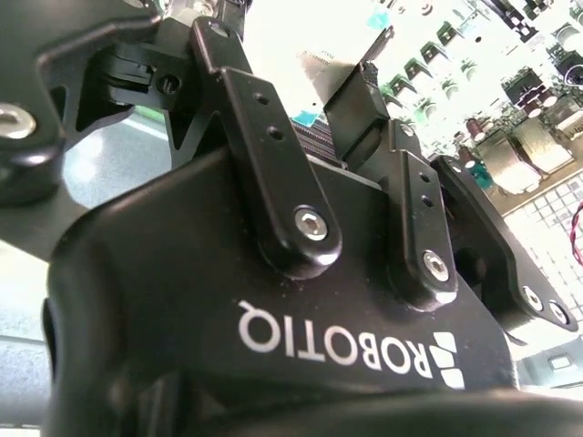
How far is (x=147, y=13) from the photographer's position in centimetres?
10.0

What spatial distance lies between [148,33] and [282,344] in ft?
0.305

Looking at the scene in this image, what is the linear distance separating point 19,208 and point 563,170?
0.240 meters

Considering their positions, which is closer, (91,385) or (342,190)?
(91,385)

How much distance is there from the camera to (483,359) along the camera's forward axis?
8.2 centimetres

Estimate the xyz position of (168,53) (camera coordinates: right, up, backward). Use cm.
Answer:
(-3.5, 4.8, -10.4)

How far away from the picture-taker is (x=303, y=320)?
66 millimetres

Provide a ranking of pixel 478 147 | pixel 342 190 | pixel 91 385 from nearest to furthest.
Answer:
1. pixel 91 385
2. pixel 342 190
3. pixel 478 147

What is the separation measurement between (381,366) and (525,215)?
7.33 inches

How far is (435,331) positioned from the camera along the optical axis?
3.17 inches

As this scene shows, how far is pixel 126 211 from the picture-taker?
64mm

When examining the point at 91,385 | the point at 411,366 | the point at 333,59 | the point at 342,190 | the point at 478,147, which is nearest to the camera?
the point at 91,385

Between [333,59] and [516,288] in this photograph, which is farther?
[333,59]

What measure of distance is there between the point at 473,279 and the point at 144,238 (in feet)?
0.334

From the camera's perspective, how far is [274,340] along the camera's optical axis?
0.061 meters

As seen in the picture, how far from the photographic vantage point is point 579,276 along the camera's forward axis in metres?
0.176

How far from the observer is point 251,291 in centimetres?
6.5

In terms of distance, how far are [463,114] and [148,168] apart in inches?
6.74

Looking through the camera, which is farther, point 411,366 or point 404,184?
point 404,184

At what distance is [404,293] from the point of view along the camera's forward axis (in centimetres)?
8.1

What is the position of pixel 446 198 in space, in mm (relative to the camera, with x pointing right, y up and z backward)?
(57, 7, -130)

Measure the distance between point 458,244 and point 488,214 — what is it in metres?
0.014

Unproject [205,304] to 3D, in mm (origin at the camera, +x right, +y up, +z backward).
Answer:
(-14, -14, -60)
